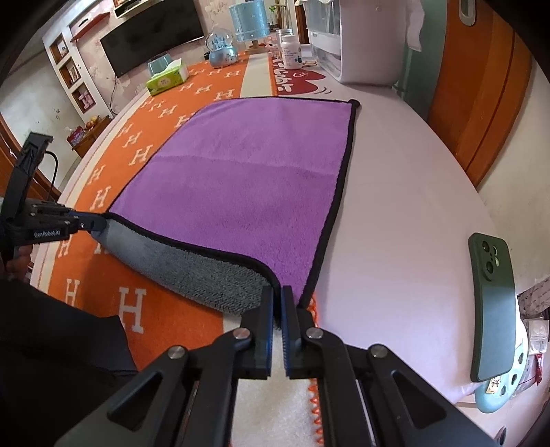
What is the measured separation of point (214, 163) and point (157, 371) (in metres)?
0.237

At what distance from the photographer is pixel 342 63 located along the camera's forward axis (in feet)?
0.939

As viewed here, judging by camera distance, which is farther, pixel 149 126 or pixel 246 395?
pixel 149 126

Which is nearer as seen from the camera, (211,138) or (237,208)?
(237,208)

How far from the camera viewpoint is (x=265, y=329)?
77mm

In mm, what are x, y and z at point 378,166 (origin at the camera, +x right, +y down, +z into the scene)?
(119, -81, 213)

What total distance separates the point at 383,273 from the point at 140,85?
9.029 feet

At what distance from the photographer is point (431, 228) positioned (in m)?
0.167

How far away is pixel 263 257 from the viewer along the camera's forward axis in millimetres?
171

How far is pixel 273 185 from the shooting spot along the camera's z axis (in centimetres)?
21.1

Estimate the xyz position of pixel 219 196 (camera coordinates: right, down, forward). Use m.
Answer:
(-0.060, -0.042, 0.213)

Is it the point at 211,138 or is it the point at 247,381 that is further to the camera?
the point at 211,138

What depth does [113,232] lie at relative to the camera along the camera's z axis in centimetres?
20.0

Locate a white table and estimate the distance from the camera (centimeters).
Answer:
(406, 220), 17.6 centimeters

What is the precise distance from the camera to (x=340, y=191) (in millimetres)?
198

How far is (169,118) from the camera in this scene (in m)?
0.362

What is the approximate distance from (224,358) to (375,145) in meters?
0.276

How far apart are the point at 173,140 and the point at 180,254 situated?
23.4 centimetres

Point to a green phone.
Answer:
[493, 309]
